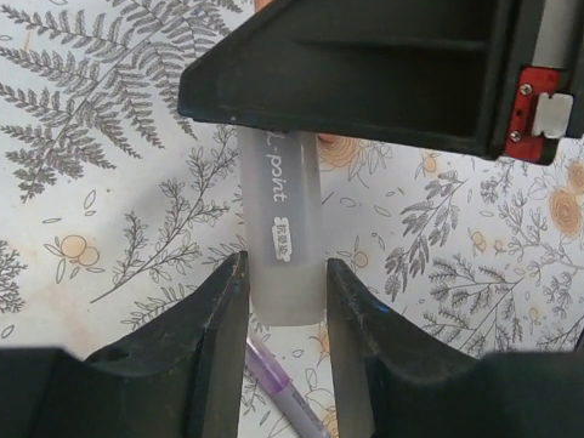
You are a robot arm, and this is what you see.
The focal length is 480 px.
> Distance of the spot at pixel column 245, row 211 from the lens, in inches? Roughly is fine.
about 6 inches
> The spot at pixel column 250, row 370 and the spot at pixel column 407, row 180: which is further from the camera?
the spot at pixel column 407, row 180
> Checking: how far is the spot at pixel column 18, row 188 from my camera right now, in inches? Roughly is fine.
about 8 inches
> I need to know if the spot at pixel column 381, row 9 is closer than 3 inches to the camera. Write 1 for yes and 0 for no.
0
